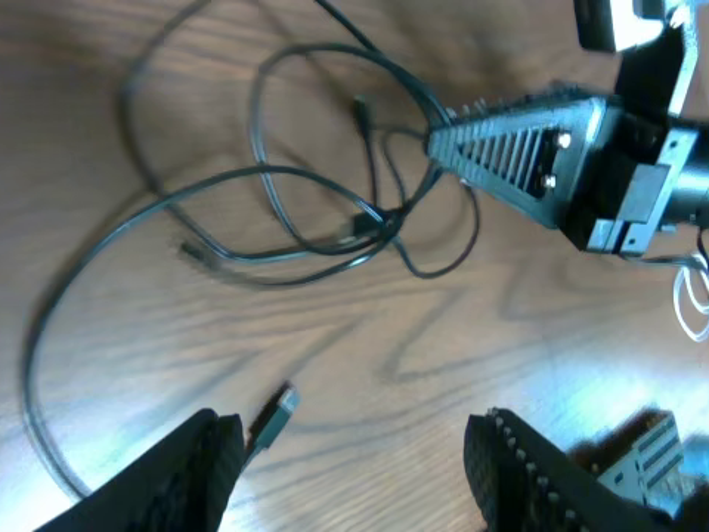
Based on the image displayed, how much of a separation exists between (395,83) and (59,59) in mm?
242

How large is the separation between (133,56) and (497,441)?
0.989 ft

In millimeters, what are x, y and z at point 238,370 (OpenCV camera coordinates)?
(-73, 66, 302)

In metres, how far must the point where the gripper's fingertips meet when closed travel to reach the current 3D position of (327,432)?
0.248

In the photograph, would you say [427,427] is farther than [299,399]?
Yes

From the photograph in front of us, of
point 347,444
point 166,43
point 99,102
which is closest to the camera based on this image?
point 99,102

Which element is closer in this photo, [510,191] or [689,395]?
[510,191]

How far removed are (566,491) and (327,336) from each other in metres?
0.278

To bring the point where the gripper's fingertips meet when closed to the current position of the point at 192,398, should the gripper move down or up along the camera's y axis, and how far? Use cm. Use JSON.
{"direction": "down", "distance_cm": 4.5}

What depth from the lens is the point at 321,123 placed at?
0.356m

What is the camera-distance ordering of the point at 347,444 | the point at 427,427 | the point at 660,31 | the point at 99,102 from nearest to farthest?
the point at 660,31
the point at 99,102
the point at 347,444
the point at 427,427

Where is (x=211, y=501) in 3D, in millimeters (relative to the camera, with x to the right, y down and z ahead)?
(-27, 44, 90)

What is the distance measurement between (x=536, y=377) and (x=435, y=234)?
17.6 cm

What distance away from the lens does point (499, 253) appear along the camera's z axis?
1.460 feet

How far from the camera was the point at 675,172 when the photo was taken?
20.5cm

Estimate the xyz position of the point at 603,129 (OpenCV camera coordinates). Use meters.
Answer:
(0.116, -0.064, 0.222)

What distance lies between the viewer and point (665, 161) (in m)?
0.203

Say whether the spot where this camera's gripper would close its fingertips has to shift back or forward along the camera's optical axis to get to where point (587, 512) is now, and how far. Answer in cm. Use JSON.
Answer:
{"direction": "back", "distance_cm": 3.5}

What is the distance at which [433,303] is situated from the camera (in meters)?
0.394

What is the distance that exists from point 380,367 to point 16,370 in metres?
0.225

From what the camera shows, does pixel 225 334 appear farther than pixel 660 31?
Yes

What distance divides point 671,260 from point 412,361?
45.3 cm

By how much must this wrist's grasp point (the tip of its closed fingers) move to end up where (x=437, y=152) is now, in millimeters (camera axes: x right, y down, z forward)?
(42, -90, 144)

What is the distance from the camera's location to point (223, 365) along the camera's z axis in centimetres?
29.7

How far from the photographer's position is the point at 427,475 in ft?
1.218

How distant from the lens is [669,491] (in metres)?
0.521

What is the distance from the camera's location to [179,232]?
292 mm
